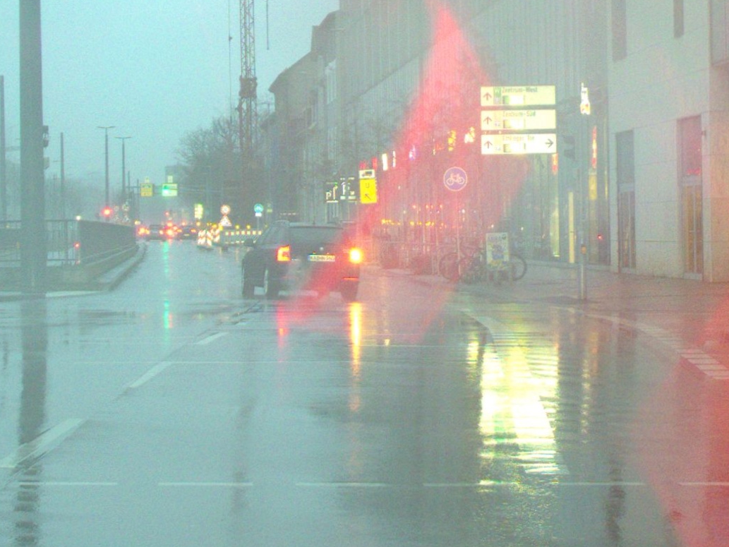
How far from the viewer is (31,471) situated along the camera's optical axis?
13719 mm

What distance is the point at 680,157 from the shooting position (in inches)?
2214

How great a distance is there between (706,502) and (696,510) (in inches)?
16.7

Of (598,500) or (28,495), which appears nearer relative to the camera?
(28,495)

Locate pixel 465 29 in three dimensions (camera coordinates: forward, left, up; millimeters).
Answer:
(56735, -2376, 5671)

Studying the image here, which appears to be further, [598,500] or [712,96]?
[598,500]

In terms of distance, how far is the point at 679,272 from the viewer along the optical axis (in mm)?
56764

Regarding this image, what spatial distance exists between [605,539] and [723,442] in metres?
3.55

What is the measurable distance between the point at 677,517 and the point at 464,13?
12685 mm

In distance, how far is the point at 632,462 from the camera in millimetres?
56534

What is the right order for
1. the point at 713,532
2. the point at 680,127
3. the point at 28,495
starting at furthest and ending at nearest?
the point at 680,127, the point at 713,532, the point at 28,495

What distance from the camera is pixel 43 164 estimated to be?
4550 centimetres

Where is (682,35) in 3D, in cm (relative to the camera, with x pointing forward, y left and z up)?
(5590, -732, 545)

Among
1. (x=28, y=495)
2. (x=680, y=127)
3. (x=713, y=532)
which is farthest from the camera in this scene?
(x=680, y=127)

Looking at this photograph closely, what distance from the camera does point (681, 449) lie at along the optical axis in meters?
56.3

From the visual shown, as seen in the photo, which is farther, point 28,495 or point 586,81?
point 586,81

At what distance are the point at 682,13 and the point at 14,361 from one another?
2688 cm

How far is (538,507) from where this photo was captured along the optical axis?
56834mm

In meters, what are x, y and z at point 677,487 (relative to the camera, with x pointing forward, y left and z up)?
(56.35, -7.26, -4.93)

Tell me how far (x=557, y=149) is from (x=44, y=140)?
15523 millimetres

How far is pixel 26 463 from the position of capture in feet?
46.7

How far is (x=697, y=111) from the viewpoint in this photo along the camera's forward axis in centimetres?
5442

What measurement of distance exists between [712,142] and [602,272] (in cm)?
394
